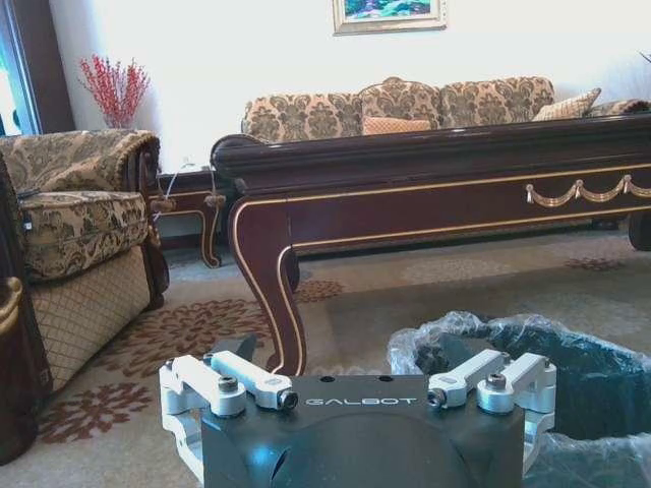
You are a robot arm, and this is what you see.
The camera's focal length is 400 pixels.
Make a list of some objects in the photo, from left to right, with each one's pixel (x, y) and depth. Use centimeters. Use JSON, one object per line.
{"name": "patterned sofa", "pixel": [81, 242], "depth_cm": 89.9}
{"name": "red branch decoration", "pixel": [118, 90], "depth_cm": 258.0}
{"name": "wooden side table", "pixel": [192, 193], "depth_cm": 202.7}
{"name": "patterned sofa", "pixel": [273, 118], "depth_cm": 250.3}
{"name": "dark wood coffee table", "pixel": [331, 194], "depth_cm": 79.2}
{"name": "throw pillow", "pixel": [371, 125], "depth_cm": 251.0}
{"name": "trash can", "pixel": [550, 344], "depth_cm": 43.8}
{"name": "throw pillow", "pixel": [576, 107], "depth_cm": 220.9}

